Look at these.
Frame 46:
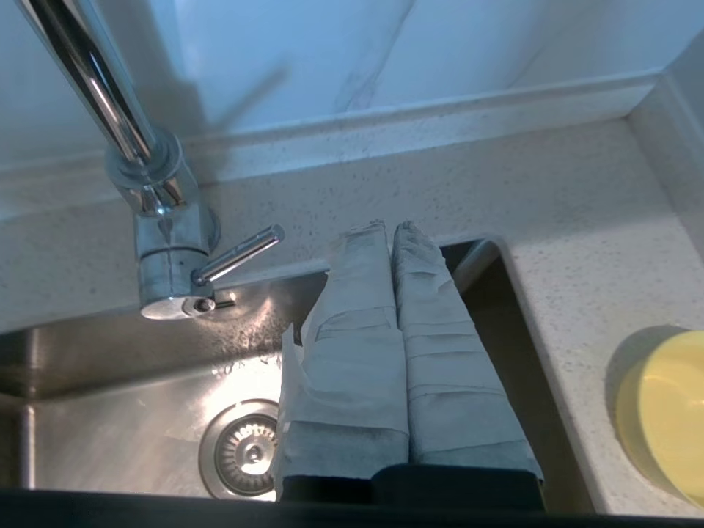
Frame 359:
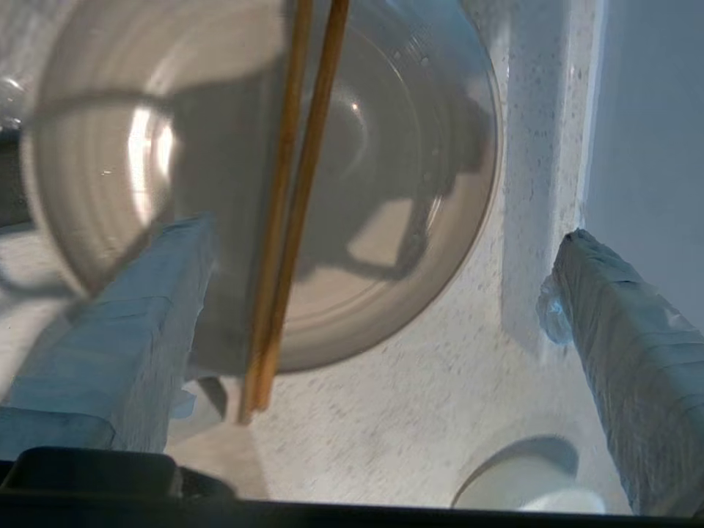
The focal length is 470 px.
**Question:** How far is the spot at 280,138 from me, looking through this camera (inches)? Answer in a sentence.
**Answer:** The distance from the camera to the spot at 280,138 is 8.3in.

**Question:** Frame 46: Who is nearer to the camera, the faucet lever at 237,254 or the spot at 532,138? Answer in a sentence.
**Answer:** Between the faucet lever at 237,254 and the spot at 532,138, the one that comes first in depth is the faucet lever at 237,254.

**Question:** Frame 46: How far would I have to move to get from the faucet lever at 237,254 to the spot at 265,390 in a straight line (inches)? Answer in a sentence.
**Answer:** The vector from the faucet lever at 237,254 to the spot at 265,390 has a length of 12.0in.

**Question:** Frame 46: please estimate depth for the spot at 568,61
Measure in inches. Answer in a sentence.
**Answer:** Measured from the camera, the spot at 568,61 is 15.4in away.

